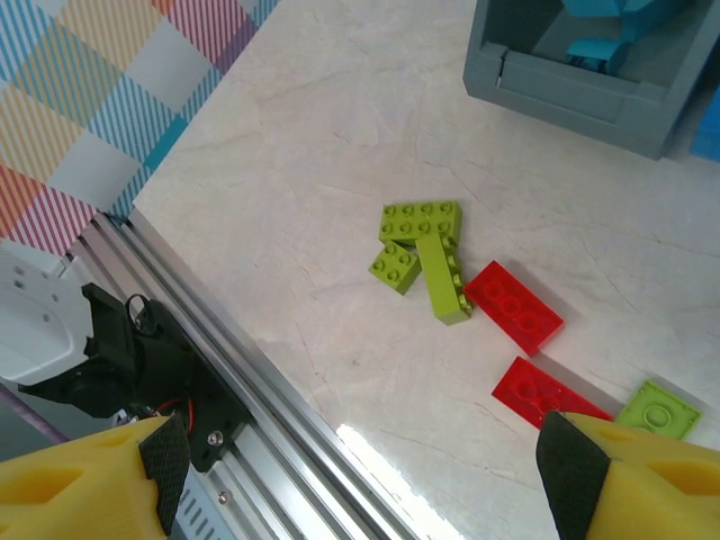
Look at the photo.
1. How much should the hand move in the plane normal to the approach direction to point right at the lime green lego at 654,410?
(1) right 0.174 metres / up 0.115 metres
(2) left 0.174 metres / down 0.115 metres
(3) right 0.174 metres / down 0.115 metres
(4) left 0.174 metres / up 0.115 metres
(3) right 0.174 metres / down 0.115 metres
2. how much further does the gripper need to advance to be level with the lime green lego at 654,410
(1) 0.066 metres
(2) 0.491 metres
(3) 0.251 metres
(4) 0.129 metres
(4) 0.129 metres
